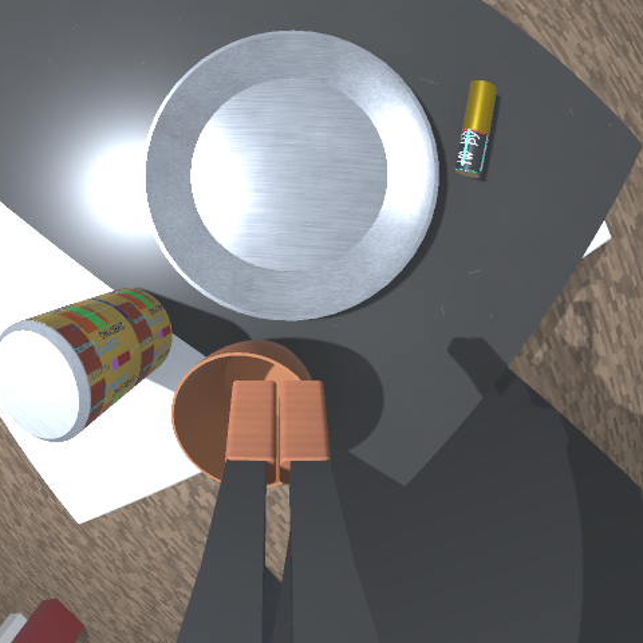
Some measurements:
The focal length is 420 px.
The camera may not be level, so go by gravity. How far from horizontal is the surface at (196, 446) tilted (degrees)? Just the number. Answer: 86
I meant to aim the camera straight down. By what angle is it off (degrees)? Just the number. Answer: 12
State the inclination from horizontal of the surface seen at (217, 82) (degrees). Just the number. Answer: 26
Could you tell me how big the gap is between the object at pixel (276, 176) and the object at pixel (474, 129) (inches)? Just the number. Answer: 0.6
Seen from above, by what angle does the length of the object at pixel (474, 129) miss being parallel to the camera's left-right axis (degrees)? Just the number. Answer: 76
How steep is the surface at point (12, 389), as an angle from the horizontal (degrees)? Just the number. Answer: 0
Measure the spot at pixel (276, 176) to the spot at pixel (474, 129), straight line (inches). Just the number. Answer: 5.2
